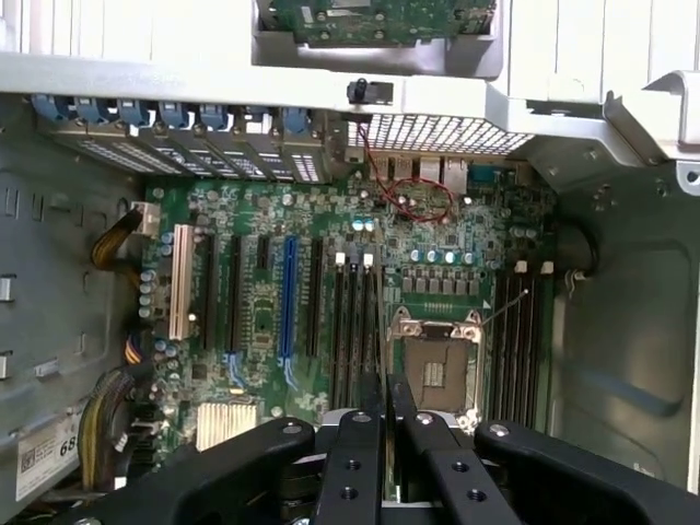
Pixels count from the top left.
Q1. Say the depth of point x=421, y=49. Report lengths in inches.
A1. I'd say 13.7 in.

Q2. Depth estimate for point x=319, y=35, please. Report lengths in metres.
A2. Roughly 0.324 m.

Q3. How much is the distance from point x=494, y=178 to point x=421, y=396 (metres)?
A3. The distance is about 0.181 m.

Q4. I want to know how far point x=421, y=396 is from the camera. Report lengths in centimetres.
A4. About 33.7 cm from the camera.

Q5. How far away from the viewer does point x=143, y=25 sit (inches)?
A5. Roughly 13.9 in from the viewpoint.

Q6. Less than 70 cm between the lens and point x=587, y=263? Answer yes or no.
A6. yes

